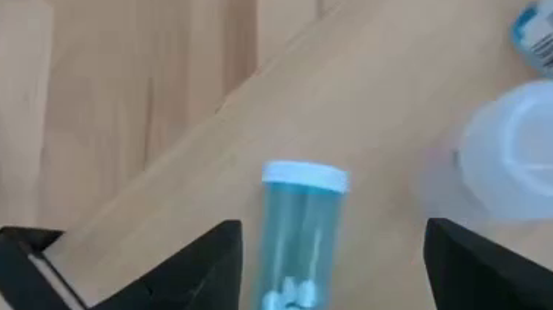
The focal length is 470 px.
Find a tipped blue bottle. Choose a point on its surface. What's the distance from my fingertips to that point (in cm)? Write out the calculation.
Where the fingertips would meet: at (332, 236), depth ≈ 10.9 cm
Tipped blue bottle: at (296, 266), depth ≈ 13.8 cm
Forward = object depth - fingertip depth = 13.8 - 10.9 = 2.9 cm
Right of the fingertips ≈ -0.8 cm
Down from the fingertips ≈ 1.4 cm
Total distance = sqrt(forward^2 + right^2 + down^2) = sqrt(2.9^2 + (-0.8)^2 + 1.4^2) = 3.3 cm
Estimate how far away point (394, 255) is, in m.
0.157
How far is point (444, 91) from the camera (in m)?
0.168
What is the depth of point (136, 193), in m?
0.157
